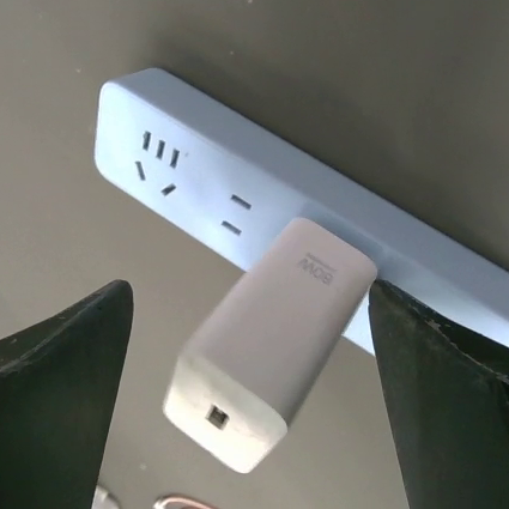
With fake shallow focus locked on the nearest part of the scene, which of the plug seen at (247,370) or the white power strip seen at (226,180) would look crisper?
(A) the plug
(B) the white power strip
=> A
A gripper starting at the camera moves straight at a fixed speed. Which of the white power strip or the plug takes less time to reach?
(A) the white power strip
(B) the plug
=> B
